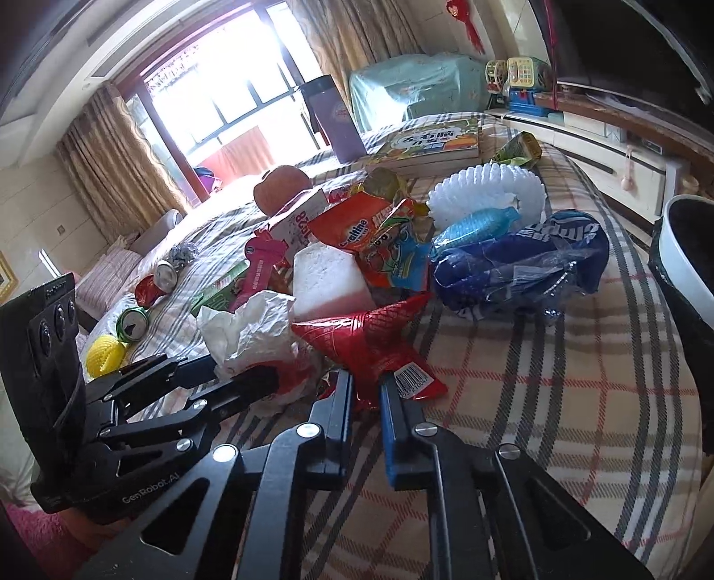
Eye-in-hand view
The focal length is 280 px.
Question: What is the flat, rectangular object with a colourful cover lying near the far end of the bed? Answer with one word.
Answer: Book

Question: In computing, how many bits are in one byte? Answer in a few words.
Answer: Eight bits

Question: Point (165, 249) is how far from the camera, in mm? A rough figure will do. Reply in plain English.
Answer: The camera is 1465 mm from point (165, 249).

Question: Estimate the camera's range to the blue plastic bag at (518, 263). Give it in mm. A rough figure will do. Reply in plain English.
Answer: Around 115 mm.

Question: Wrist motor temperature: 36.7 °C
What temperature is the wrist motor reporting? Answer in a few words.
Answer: 36.7 °C

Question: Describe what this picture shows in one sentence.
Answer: Black gripper jaws reach toward a pile of wrappers, bags and other clutter on a bed with a plaid cover, with a bright window and curtains behind.

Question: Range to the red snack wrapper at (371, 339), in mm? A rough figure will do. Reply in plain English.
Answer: I'd estimate 123 mm.

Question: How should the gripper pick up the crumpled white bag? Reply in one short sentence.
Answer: Pinch a loose fold of it gently and lift slowly so it doesn't tear or spill anything inside.

